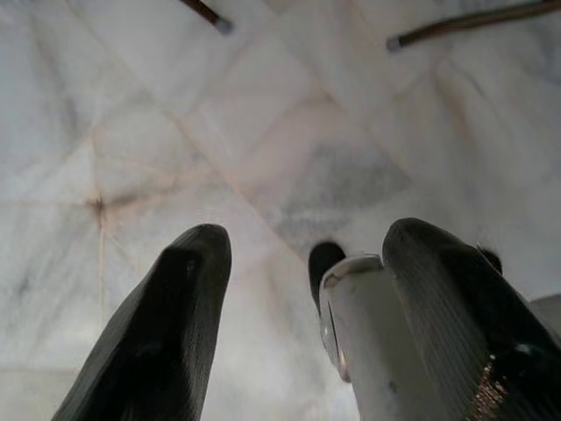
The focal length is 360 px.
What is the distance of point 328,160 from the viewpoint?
66.8 cm

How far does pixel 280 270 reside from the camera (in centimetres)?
66.0

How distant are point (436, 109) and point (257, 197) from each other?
37.5 cm

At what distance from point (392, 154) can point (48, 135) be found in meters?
0.683

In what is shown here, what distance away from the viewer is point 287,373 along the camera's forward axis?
0.647m

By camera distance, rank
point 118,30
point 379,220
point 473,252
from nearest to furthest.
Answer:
point 473,252
point 379,220
point 118,30

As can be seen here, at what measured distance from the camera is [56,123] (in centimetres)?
72.3

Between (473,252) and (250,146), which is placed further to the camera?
(250,146)

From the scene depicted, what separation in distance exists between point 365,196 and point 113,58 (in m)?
0.581

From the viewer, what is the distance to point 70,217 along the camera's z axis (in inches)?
27.57

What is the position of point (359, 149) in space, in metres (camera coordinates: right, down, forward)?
(0.140, -0.115, 0.665)

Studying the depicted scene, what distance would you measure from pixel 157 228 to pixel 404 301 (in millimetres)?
646

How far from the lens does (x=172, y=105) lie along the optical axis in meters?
0.700

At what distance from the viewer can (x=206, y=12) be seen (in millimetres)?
665

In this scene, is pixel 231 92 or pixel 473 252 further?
pixel 231 92

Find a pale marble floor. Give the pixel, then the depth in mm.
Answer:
[264,132], 680 mm

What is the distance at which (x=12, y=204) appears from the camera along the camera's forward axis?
2.344 feet

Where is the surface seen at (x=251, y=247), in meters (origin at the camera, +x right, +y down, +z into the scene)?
(-0.062, 0.068, 0.667)
